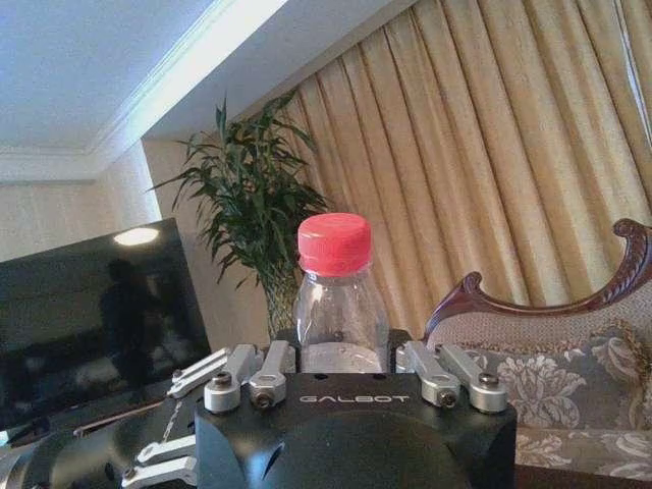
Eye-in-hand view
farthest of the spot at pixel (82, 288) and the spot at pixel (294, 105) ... spot at pixel (294, 105)
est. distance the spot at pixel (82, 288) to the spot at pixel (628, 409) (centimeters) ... 249
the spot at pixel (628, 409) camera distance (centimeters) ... 114
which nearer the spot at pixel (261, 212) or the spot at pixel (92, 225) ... spot at pixel (261, 212)
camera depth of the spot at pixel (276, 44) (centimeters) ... 206
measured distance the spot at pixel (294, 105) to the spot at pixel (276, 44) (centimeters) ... 72
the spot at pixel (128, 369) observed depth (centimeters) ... 218
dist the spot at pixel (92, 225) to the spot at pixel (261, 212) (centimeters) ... 169
